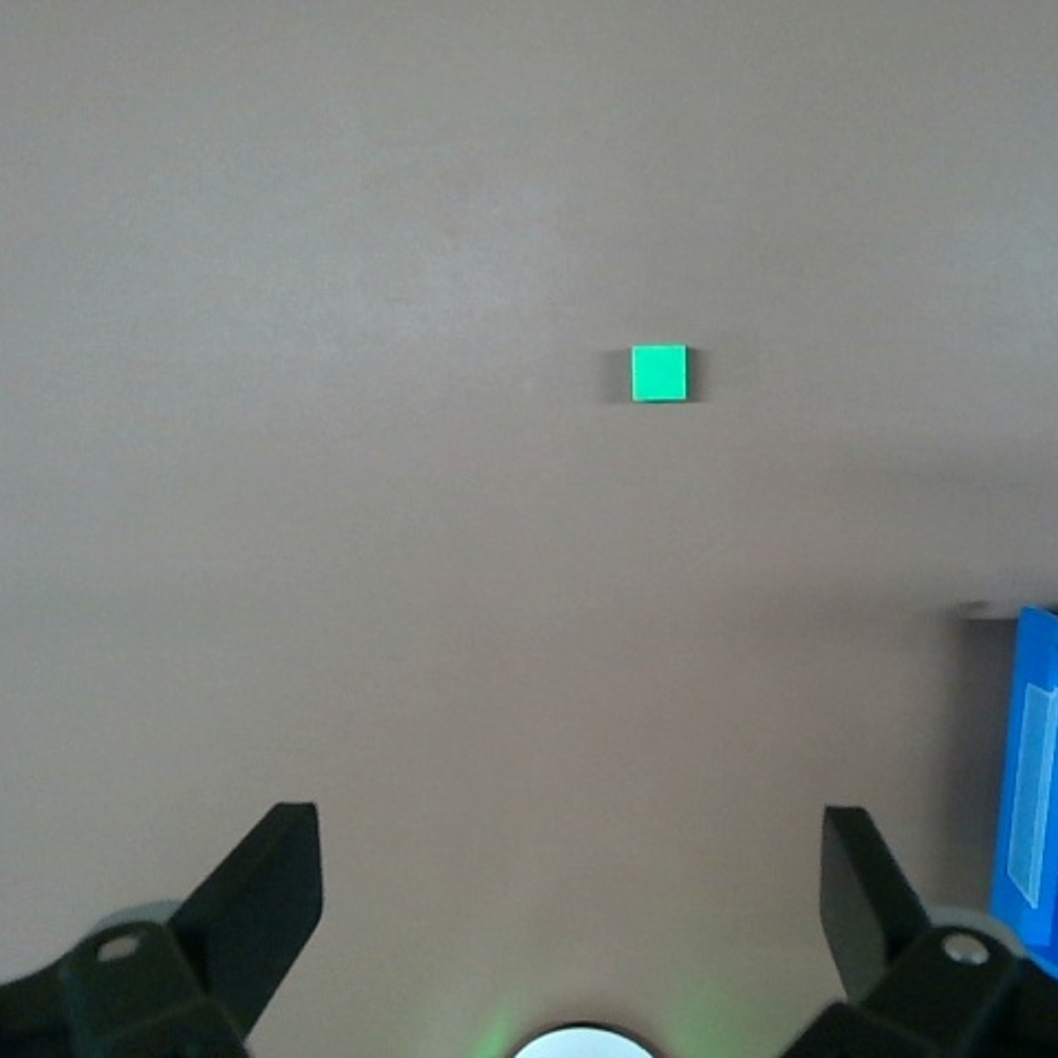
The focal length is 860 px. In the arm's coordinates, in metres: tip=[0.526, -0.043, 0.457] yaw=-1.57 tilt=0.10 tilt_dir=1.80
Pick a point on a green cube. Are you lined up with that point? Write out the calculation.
Green cube: pixel (660, 364)
Going straight down, the gripper lands at: (674, 554)
Offset right in the picture ~ -0.006 m
Offset up in the picture ~ 0.131 m
Picture right, in the arm's axes = (cos(yaw), sin(yaw)) = (cos(-1.57), sin(-1.57)) = (0.001, -1.000)
Picture up, in the arm's axes = (-sin(yaw), cos(yaw)) = (1.000, 0.001)
Move = offset right * picture right + offset up * picture up = -0.006 * (0.001, -1.000) + 0.131 * (1.000, 0.001) = (0.131, 0.006) m
Goal = tip + move = (0.526, -0.043) + (0.131, 0.006) = (0.657, -0.037) m
Distance to move = sqrt(0.131**2 + 0.006**2) = 0.131 m
Lined up (within 0.02 m)? 0.131 >= 0.02, so no
